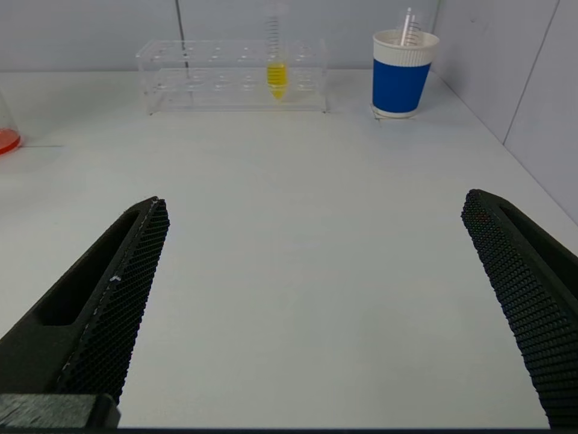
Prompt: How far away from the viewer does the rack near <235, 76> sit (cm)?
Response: 51.6 cm

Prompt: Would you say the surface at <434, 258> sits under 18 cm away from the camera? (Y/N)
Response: N

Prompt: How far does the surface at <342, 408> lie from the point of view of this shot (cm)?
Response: 21.2 cm

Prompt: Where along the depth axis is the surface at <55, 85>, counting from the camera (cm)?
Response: 60.3 cm

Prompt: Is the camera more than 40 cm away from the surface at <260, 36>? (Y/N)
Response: Y

